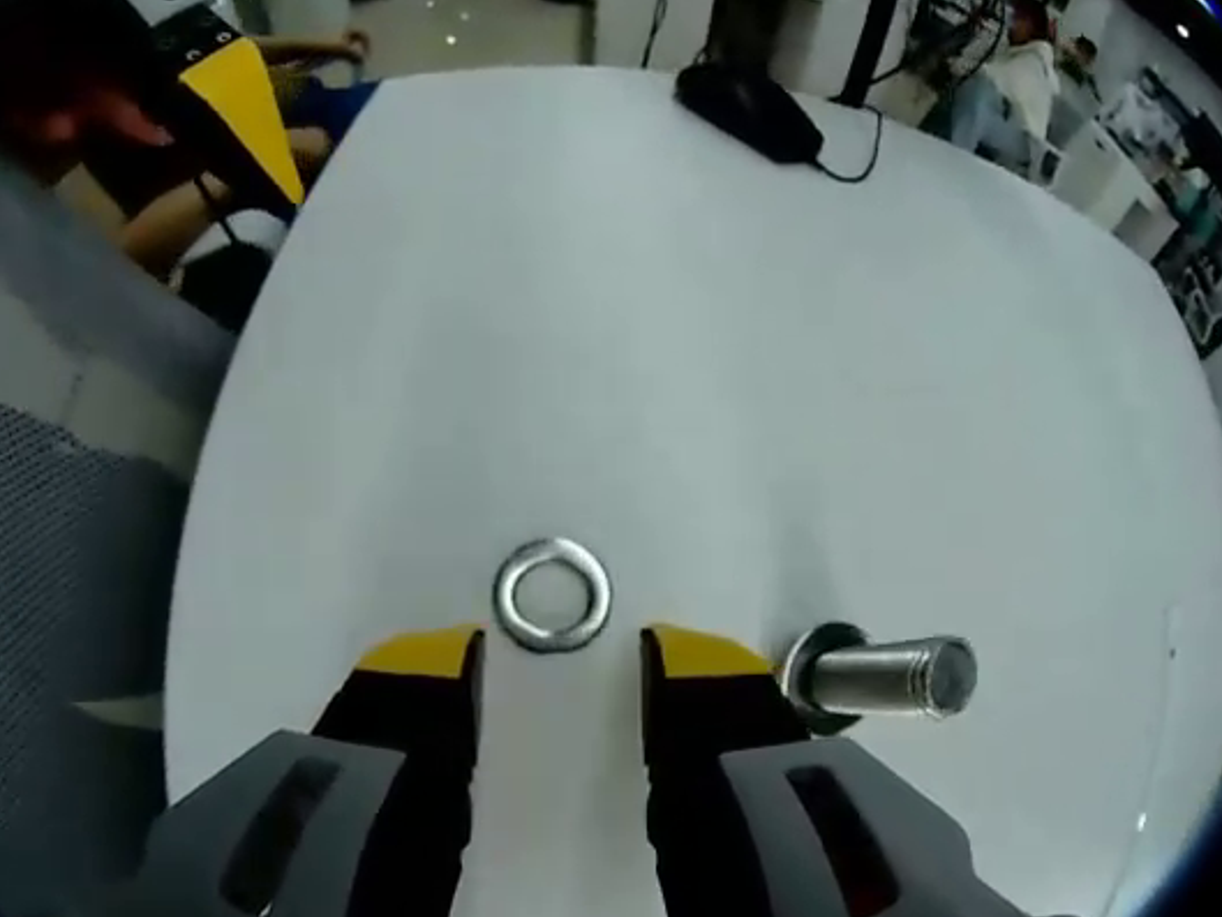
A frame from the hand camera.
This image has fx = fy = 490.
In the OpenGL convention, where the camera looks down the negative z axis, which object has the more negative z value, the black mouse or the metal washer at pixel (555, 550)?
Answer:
the black mouse
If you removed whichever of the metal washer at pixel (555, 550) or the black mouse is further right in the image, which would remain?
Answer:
the metal washer
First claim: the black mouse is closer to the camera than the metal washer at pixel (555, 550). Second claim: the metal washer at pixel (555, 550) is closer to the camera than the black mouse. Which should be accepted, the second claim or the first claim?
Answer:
the second claim
